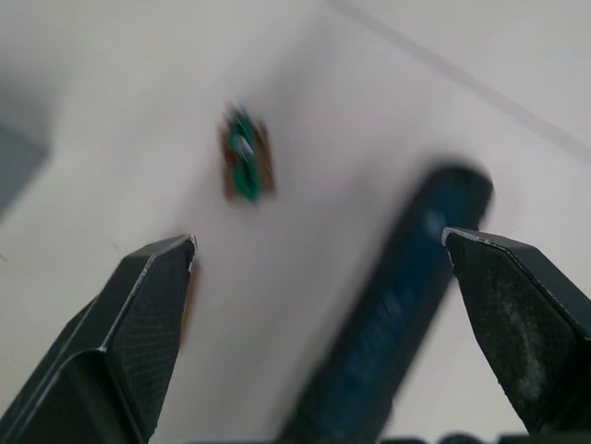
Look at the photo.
<question>From the camera, how far is pixel (161, 266)? Report lengths in m. A rough figure will do.</question>
<answer>0.08</answer>
<question>Would pixel (241, 191) be more than 0.33 m from the camera in this shot? Answer yes or no.</question>
<answer>No.</answer>
<question>How far does the camera sit from pixel (423, 166)? Report lengths in m. A rough figure will do.</question>
<answer>0.19</answer>
<question>Which of these is closer to the viewer: pixel (448, 54) or pixel (346, 366)?</question>
<answer>pixel (346, 366)</answer>
<question>What distance is pixel (360, 193) from the camera at? Report lengths in m. A rough figure will do.</question>
<answer>0.19</answer>
